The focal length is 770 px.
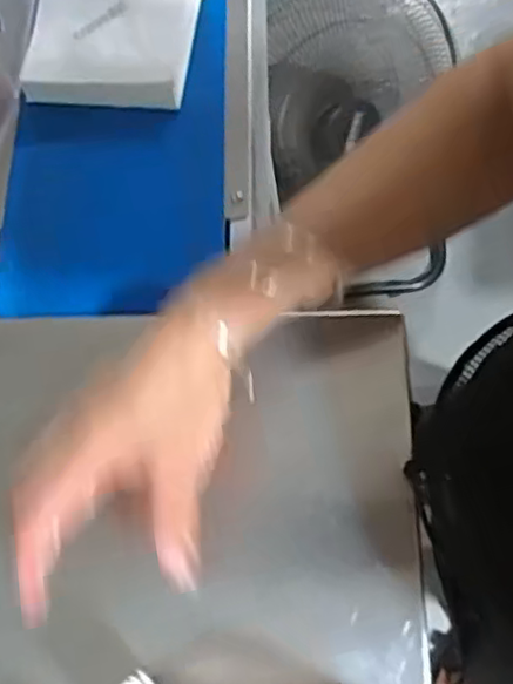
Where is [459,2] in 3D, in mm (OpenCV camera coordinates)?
(428, -719, 1512)

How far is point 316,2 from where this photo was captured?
1.023m

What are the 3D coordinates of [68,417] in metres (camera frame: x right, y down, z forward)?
(-0.087, 0.032, 0.371)

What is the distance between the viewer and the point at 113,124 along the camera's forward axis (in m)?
0.556

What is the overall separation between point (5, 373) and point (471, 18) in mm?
1273

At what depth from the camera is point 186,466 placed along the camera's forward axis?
381 millimetres

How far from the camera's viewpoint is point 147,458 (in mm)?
373

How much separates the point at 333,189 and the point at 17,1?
34.1 centimetres

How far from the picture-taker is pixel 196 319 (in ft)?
1.228

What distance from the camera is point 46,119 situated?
56.0cm

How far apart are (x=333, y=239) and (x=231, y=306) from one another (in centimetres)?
6.5

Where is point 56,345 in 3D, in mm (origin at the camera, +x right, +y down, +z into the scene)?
(-165, -2, 654)

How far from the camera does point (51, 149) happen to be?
1.812 feet

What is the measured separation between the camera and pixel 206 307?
376mm

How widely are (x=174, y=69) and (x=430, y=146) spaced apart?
0.237m

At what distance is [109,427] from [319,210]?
0.148 meters

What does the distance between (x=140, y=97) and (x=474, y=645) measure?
41.3cm

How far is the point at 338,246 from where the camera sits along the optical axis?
0.393 meters
